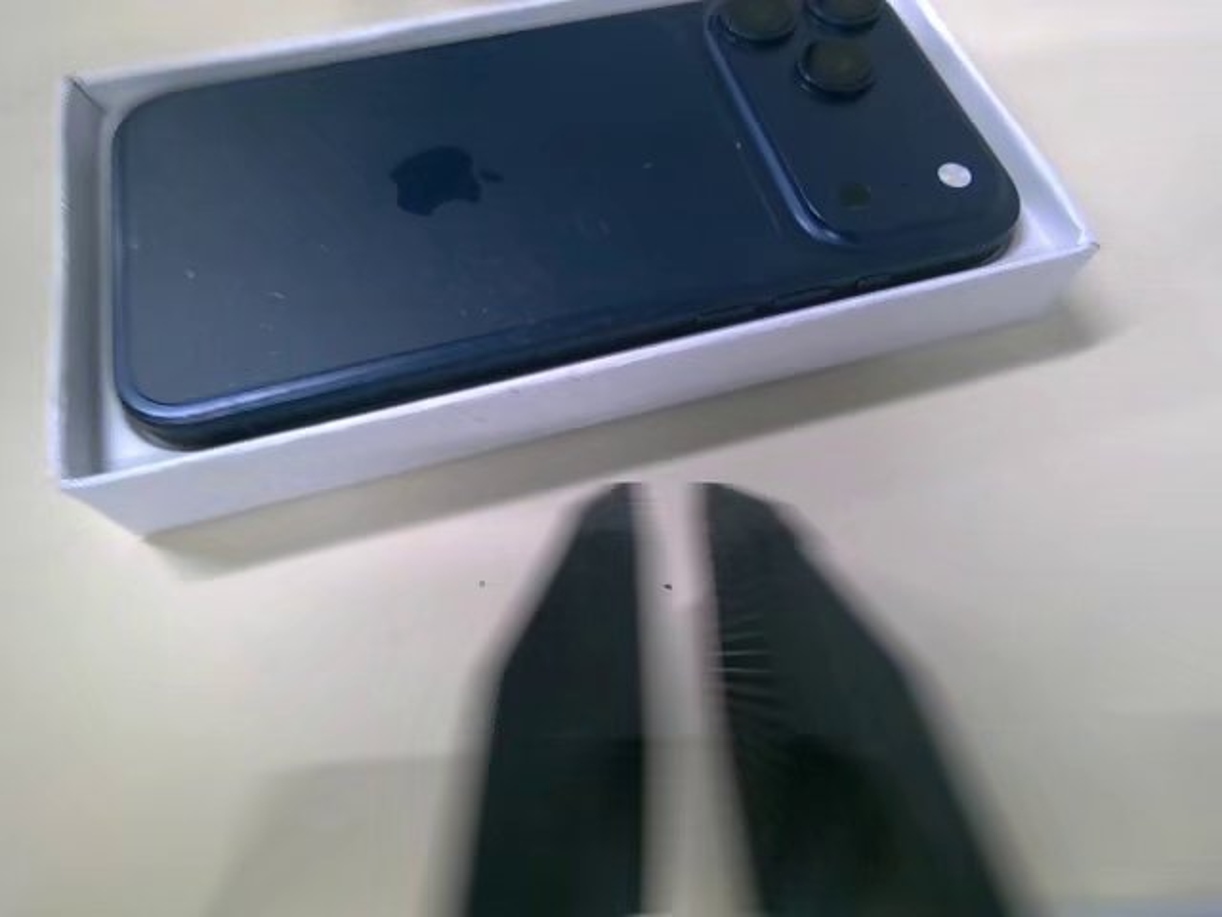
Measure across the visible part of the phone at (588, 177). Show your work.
Real size ≈ 15.4 cm
Endpoints: (113, 287), (949, 95)
Size in the image = √((949 - 113)² + (287 - 95)²) = 858 px
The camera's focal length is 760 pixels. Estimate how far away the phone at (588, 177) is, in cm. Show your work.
Depth = focal length · real size / size in the image = 760 · 15.4 / 858 = 13.6 cm
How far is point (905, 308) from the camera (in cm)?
13.0
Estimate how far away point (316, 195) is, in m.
0.131
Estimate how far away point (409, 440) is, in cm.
12.0
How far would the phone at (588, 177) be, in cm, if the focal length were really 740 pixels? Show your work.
Depth = focal length · real size / size in the image = 740 · 15.4 / 858 = 13.3 cm
